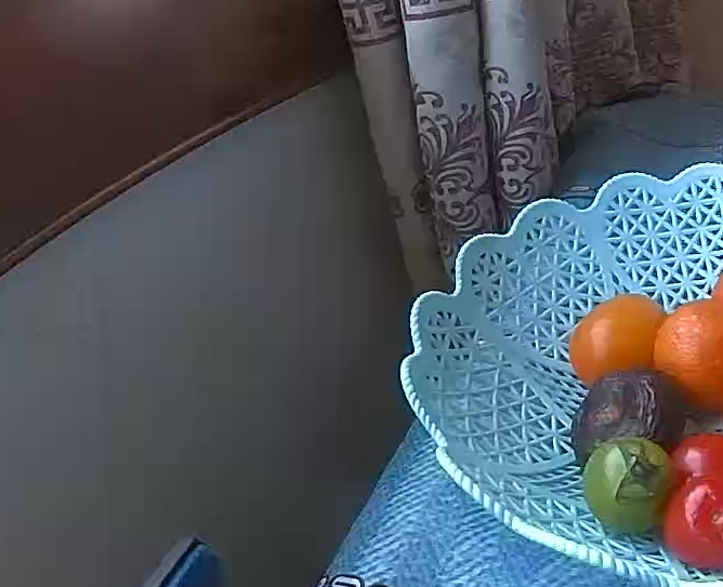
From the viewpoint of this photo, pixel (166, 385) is 291mm away.
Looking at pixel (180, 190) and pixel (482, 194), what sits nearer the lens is pixel (180, 190).
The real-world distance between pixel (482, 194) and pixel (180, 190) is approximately 157mm.
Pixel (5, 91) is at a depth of 223mm.
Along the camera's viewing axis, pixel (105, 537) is 257mm out.
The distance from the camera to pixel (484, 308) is 251mm.
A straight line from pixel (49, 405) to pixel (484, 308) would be 176mm long.
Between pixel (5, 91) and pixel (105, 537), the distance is 183mm.
